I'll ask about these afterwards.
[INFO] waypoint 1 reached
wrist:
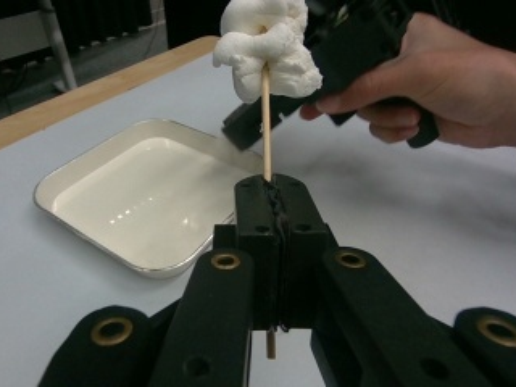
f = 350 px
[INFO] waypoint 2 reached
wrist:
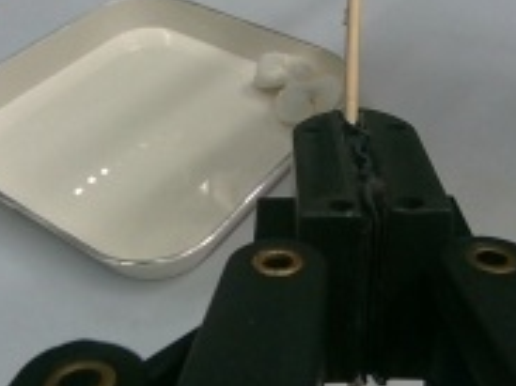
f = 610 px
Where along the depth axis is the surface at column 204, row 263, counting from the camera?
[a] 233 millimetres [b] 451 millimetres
a
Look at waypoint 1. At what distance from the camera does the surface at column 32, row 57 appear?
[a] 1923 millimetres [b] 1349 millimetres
a
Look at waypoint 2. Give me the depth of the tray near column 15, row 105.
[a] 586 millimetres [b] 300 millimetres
b
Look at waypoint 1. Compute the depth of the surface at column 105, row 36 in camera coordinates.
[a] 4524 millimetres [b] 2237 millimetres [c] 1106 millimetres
b
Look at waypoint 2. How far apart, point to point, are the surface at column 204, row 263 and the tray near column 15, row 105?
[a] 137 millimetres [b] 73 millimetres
a
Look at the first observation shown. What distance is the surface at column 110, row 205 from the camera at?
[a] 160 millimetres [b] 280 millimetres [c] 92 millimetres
b
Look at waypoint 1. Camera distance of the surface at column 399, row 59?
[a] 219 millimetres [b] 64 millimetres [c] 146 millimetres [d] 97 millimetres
a
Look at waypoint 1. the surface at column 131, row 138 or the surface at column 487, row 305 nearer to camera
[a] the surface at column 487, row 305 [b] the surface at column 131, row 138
a
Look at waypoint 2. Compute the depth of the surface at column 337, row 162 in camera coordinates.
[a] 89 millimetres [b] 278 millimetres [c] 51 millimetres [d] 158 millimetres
a
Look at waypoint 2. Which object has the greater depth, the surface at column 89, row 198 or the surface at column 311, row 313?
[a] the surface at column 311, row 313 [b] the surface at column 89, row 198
b
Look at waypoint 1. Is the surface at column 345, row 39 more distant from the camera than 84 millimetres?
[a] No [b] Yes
b
